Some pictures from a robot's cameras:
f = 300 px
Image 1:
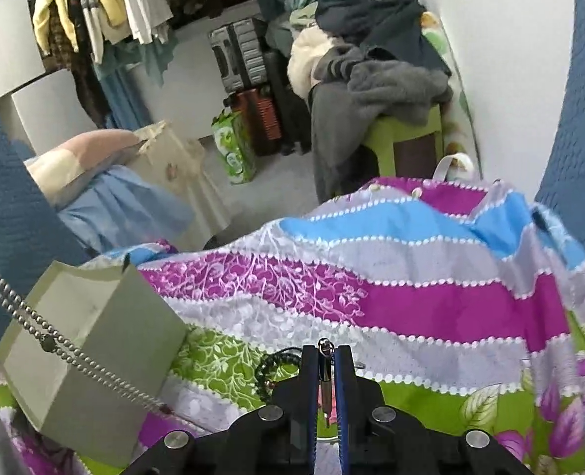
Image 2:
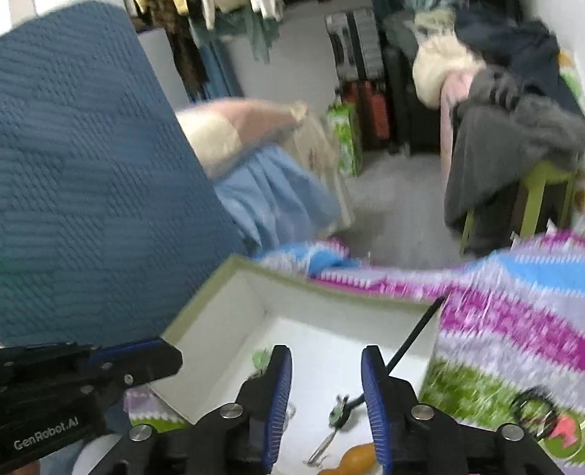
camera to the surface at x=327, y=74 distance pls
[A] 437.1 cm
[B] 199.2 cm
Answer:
B
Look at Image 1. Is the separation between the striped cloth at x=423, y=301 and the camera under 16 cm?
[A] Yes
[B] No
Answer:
B
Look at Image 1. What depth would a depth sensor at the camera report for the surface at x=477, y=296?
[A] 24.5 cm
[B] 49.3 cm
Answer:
A
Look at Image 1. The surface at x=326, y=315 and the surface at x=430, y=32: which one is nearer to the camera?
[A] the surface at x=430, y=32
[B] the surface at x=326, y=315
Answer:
B
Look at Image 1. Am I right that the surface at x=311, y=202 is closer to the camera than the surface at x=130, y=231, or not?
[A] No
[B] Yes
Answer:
A
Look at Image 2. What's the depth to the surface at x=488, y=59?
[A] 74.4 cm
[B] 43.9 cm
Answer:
A
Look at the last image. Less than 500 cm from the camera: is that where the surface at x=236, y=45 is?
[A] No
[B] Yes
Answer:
B
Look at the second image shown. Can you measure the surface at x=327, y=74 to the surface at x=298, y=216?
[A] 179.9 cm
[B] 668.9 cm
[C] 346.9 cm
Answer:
A
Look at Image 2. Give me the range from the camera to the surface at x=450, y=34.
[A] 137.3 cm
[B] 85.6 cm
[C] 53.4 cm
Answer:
B
